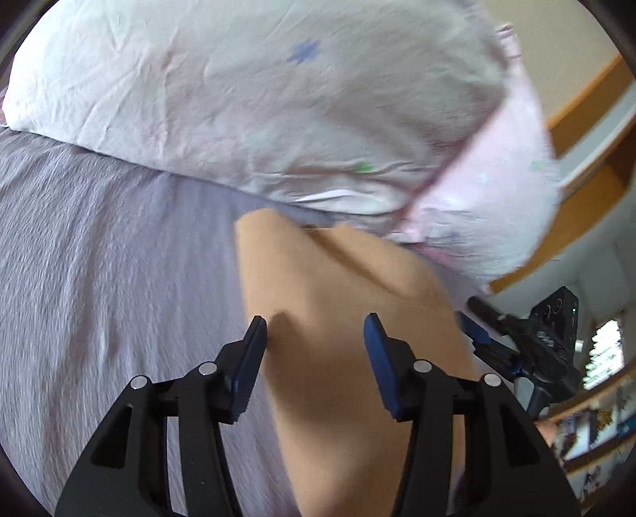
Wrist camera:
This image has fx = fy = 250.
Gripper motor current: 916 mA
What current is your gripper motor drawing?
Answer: 916 mA
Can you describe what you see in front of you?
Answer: I see a bed covered with a greyish-lilac sheet, with a white pillow and a pinkish one on it. A piece of tan cloth lies on the bed near my black gripper fingers. Another black gripper-like device is at the right, with a blurry room behind it.
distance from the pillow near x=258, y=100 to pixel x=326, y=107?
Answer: approximately 51 millimetres
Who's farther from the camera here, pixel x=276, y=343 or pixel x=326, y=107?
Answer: pixel x=326, y=107
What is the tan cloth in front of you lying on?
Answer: A greyish-lilac sheet
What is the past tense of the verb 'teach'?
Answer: Taught
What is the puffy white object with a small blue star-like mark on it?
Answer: A pillow
